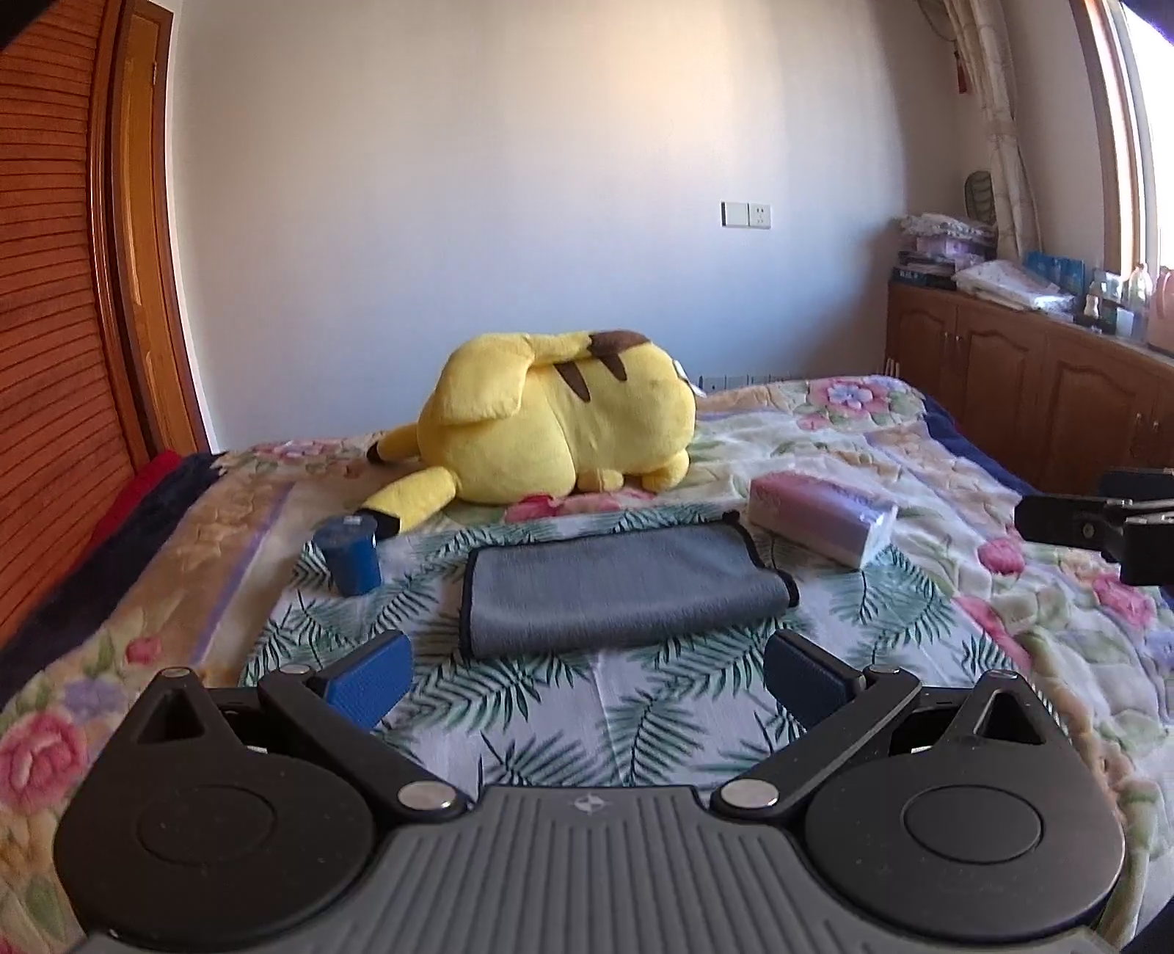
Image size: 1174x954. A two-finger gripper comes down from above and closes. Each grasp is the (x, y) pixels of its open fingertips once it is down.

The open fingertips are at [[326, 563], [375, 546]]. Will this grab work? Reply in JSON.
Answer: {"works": false, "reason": "too_narrow"}

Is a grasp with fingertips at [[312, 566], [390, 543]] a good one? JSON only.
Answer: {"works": true}

